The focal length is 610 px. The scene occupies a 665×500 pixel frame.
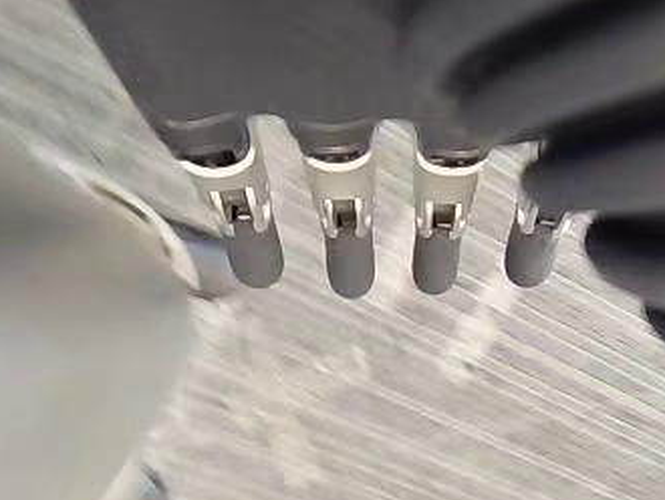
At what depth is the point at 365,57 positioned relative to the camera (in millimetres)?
76

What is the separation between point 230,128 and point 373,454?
574 mm

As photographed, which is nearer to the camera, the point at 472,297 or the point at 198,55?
the point at 198,55

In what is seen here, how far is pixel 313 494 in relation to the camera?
0.632m

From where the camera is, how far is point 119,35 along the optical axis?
0.085m

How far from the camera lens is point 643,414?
61.4 centimetres

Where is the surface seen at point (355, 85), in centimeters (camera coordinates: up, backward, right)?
(2.1, -8.1, 0.3)

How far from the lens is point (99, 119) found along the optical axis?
55.6 cm

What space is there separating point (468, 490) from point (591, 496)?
144mm

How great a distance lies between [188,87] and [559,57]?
51mm

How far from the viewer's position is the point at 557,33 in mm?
60

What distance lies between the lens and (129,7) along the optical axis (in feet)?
0.260

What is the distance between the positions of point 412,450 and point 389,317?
0.488 ft

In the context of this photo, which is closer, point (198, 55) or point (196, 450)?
point (198, 55)

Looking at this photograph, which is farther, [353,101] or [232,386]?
[232,386]

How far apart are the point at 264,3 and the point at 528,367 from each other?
1.937ft

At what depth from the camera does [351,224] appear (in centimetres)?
16.1

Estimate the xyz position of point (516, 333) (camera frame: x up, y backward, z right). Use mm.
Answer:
(-85, -597, 189)

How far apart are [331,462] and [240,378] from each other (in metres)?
0.130

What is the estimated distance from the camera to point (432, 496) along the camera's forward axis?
632 mm

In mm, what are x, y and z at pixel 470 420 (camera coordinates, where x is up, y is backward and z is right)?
(-179, -615, 146)
